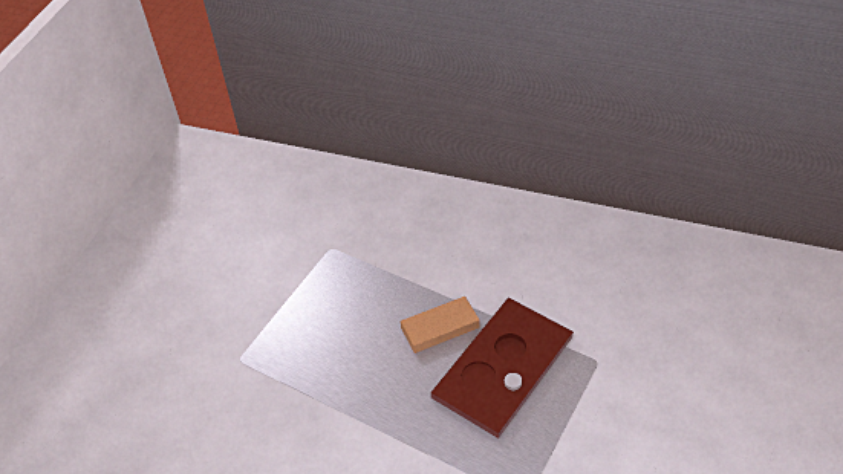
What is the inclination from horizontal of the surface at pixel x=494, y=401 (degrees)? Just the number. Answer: 0
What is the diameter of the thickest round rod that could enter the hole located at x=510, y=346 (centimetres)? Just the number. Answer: 4.2
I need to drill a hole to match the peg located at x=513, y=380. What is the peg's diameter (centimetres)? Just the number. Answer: 2.2
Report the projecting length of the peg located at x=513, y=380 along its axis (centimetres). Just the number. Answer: 0.6
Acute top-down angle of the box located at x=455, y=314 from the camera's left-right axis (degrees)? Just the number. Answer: 24
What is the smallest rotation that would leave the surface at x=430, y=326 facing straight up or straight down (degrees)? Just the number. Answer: 0
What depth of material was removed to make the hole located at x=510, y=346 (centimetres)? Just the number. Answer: 1.0
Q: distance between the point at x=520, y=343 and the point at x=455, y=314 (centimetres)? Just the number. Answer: 9.5
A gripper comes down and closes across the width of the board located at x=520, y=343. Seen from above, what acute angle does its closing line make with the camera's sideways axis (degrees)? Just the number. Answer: 39
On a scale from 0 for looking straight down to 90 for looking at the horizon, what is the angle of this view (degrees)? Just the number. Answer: 41
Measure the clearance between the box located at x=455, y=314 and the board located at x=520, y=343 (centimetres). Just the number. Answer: 0.9
